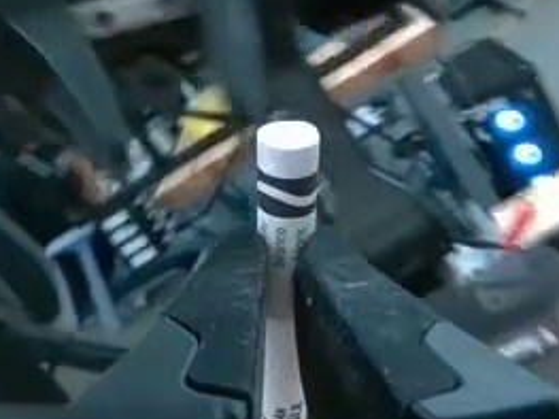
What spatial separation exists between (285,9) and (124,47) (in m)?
0.054

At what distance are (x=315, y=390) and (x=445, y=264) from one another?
0.557 meters

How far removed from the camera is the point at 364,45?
1.673 m

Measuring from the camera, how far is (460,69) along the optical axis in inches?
84.00

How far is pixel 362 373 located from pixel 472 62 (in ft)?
7.115

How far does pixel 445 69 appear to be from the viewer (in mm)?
2133

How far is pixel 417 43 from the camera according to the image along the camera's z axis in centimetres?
155.5

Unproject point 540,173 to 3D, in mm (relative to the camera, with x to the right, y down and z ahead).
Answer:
(746, -109, 2037)

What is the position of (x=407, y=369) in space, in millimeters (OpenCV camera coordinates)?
(12, 15, 67)

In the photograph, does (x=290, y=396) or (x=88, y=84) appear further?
(x=88, y=84)

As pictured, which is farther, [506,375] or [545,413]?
[506,375]

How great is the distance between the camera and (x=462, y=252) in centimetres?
64.6

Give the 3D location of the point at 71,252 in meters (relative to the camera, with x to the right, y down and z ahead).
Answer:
(-0.643, 0.128, 2.101)

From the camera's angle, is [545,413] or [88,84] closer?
[545,413]

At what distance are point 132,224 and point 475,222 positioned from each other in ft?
4.650

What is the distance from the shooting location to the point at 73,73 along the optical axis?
156 millimetres

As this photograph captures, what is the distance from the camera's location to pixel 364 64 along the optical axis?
1.579 metres

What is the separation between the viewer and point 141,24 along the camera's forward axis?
0.681 feet

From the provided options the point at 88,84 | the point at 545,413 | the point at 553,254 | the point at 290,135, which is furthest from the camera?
the point at 553,254

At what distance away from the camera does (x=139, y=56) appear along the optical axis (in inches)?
8.66

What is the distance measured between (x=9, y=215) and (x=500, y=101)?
60.42 inches

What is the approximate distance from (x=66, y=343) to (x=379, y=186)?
31.3 cm

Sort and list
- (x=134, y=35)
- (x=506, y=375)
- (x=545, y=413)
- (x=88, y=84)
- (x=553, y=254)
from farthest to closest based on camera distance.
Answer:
(x=553, y=254) > (x=134, y=35) > (x=88, y=84) > (x=506, y=375) > (x=545, y=413)
